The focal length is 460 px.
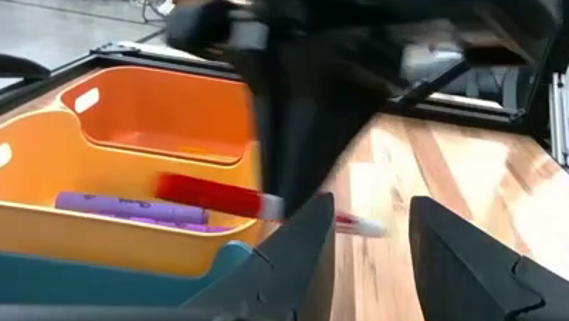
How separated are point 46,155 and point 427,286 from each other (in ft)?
1.30

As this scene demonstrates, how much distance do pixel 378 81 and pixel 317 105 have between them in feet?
0.09

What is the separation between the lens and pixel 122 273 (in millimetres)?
289

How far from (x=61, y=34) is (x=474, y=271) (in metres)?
3.70

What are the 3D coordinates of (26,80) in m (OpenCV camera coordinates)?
(-0.343, -0.109, 0.654)

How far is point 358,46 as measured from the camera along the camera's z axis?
17.8 cm

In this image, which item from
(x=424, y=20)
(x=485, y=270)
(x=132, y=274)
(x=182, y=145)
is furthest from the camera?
(x=182, y=145)

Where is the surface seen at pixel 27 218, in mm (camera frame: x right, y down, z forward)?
(-146, 32, 284)

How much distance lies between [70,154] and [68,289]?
161 millimetres

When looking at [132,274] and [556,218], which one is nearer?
[132,274]

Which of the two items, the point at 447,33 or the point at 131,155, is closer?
the point at 447,33

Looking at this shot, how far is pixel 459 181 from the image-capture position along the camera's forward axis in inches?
21.96

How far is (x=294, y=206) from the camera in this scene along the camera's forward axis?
0.666ft

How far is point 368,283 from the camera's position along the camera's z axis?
370 mm

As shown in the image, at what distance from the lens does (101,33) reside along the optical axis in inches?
136.97

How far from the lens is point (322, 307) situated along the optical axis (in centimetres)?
8.2

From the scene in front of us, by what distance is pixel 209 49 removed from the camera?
230mm

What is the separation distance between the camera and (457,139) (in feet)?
2.26

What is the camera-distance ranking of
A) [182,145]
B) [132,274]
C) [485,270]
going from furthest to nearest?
1. [182,145]
2. [132,274]
3. [485,270]

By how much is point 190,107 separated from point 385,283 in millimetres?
313

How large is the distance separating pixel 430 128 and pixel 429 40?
1.929 feet

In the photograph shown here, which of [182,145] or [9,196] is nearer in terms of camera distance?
[9,196]

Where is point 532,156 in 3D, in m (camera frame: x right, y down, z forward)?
(0.377, -0.005, 0.657)
